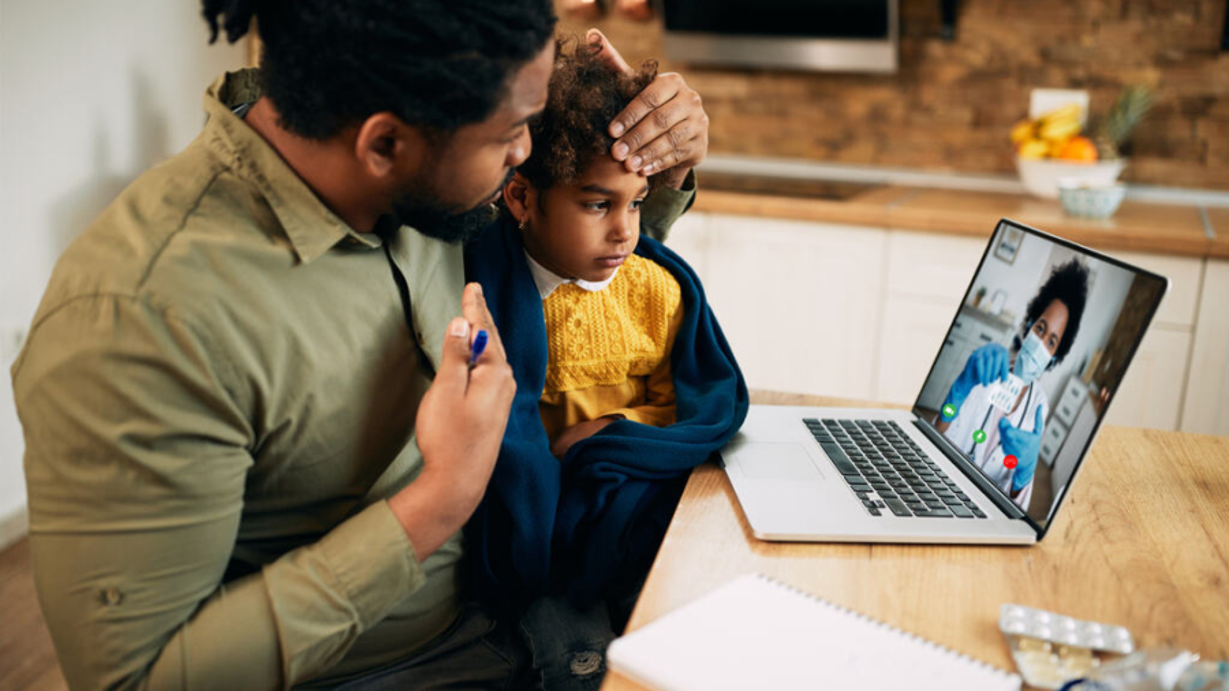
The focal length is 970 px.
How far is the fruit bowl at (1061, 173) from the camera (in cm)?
294.9
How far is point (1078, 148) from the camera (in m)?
2.91
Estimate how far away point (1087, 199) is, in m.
2.70
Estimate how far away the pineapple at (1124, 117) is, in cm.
297.1
